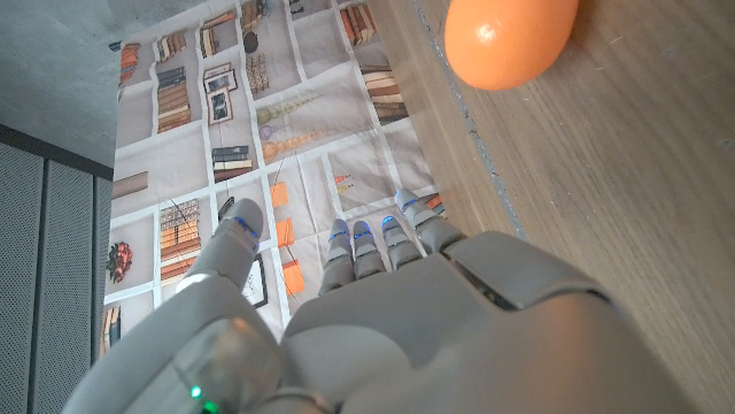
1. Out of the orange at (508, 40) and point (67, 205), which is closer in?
The orange at (508, 40) is closest.
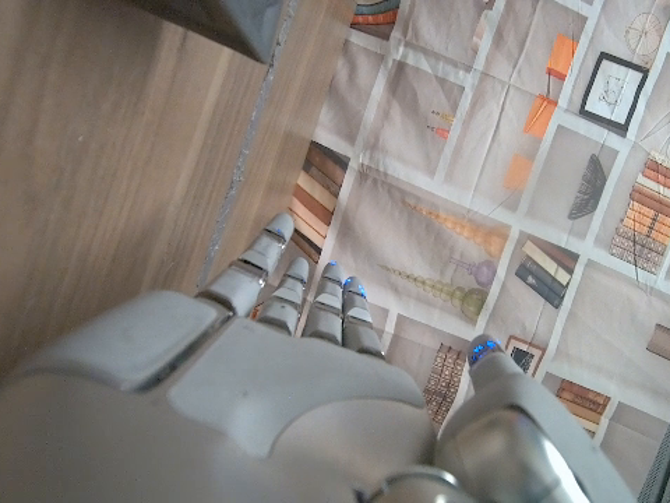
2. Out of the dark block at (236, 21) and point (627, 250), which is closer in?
The dark block at (236, 21) is closest.
